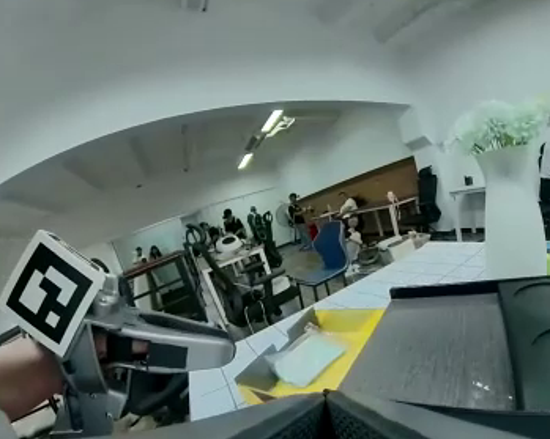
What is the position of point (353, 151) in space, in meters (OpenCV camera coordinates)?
(1.471, -1.360, 4.493)

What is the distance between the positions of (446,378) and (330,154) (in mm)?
5178

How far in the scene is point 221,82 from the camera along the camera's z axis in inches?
93.65

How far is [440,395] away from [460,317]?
118mm

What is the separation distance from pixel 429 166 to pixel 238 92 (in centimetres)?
286.4

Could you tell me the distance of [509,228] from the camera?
22.1cm

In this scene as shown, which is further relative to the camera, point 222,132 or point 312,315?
point 222,132

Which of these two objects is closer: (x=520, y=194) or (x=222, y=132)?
(x=520, y=194)

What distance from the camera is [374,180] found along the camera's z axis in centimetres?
416.9

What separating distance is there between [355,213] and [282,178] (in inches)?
77.07

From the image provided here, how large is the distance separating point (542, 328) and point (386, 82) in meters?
3.919

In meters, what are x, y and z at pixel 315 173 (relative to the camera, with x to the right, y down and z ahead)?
(0.854, -1.000, 5.161)

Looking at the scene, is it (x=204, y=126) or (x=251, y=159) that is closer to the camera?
(x=204, y=126)

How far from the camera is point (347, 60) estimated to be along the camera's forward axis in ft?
9.580

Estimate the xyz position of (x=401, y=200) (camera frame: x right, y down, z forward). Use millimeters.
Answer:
(2096, -392, 3704)

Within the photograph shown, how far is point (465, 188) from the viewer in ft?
8.776

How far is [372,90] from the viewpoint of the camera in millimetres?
3008

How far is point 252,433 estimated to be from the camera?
5.7 centimetres

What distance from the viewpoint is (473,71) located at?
7.538ft

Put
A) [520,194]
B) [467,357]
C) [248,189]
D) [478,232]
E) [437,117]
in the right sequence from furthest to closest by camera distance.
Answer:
[248,189] → [437,117] → [478,232] → [520,194] → [467,357]

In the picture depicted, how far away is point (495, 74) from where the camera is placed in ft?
6.694

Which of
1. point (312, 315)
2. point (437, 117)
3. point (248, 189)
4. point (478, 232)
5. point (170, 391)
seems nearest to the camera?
point (312, 315)

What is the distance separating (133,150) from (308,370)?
5.176m
